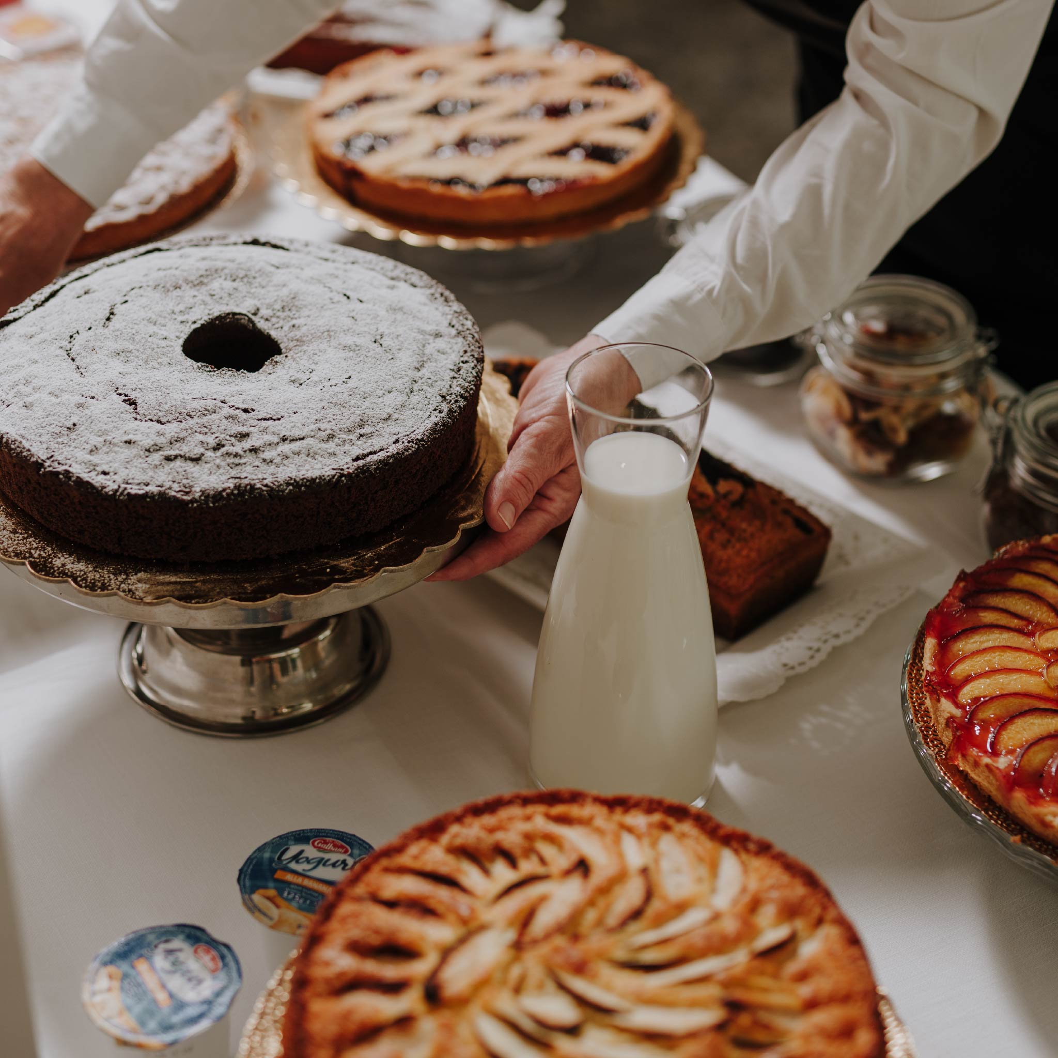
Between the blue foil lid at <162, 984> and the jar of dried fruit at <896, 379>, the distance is 0.624 m.
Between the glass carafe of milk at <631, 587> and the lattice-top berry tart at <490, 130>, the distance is 0.643 m.
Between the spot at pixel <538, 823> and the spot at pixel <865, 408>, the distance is 0.467 m.
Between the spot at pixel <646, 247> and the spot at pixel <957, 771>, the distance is 0.680 m.
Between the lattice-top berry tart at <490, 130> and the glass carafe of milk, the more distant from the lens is the lattice-top berry tart.
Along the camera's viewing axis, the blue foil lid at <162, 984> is 0.729 m out.
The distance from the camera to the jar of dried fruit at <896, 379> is 1.096 m.
